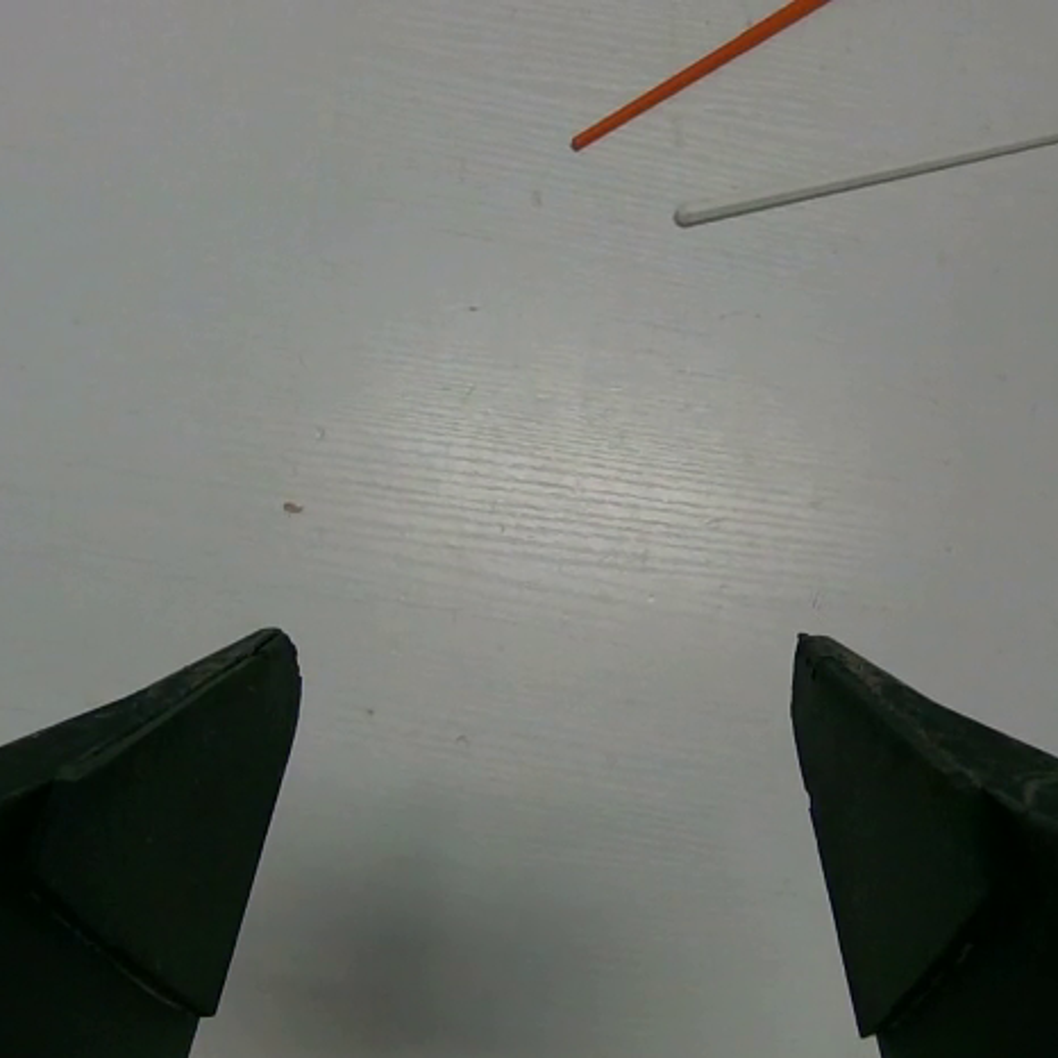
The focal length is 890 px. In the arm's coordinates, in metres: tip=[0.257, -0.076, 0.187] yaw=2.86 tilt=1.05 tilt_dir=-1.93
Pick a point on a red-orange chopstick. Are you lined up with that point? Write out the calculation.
Red-orange chopstick: at (664, 91)
Going straight down, the gripper lands at: (497, 676)
Offset right in the picture ≈ 0.062 m
Offset up in the picture ≈ 0.232 m
Picture right, in the arm's axes = (cos(yaw), sin(yaw)) = (cos(2.86), sin(2.86)) = (-0.961, 0.278)
Picture up, in the arm's axes = (-sin(yaw), cos(yaw)) = (-0.278, -0.961)
Move = offset right · picture right + offset up · picture up = 0.062 · (-0.961, 0.278) + 0.232 · (-0.278, -0.961) = (-0.124, -0.206) m
Target = tip + move = (0.257, -0.076) + (-0.124, -0.206) = (0.133, -0.282) m
Distance to move = √((-0.124)² + (-0.206)²) = 0.240 m
Lined up (within 0.02 m)? 0.240 ≥ 0.02, so no
